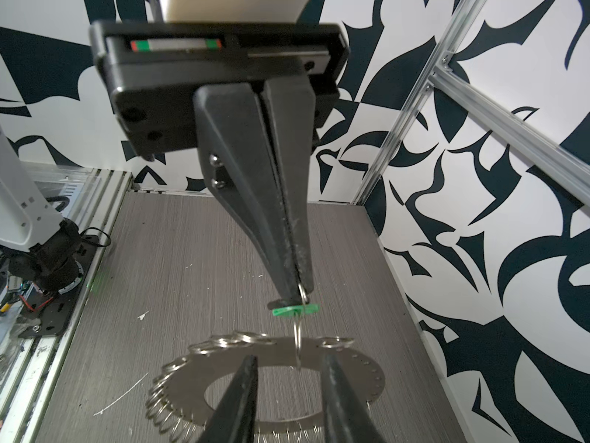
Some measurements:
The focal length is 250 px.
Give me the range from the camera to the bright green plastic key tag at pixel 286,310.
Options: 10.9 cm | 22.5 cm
10.9 cm
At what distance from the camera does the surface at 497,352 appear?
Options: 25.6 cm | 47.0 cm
47.0 cm
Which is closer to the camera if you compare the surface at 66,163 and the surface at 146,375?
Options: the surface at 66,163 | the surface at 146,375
the surface at 146,375
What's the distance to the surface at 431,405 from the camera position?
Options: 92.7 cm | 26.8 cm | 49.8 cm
49.8 cm
